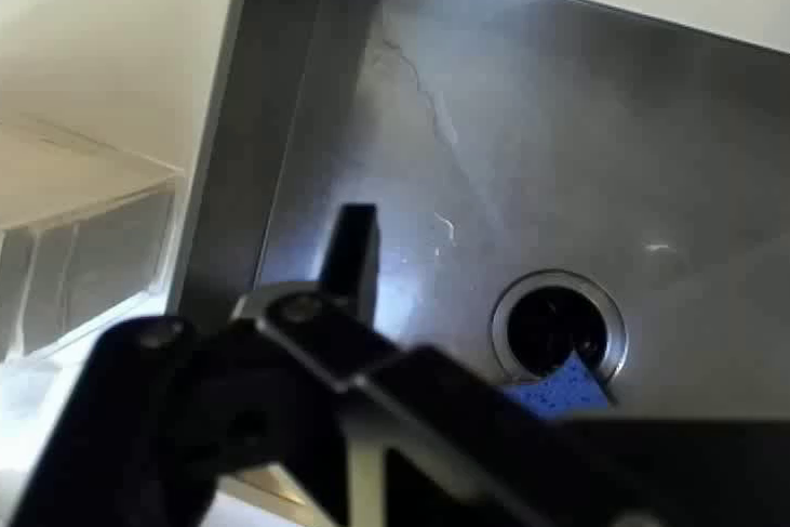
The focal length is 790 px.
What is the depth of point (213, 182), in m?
0.598
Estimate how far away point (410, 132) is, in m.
0.699
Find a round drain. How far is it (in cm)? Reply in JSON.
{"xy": [557, 317], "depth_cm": 70.1}
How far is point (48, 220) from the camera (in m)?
0.436
